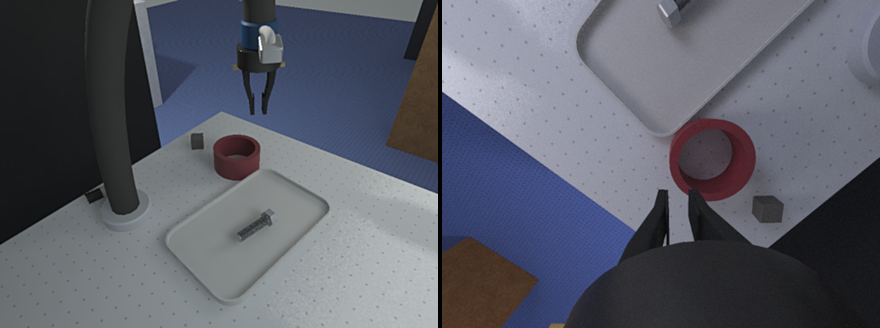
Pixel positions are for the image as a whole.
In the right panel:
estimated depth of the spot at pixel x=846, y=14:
0.201 m.
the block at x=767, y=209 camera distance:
0.238 m.
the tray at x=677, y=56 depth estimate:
0.217 m.
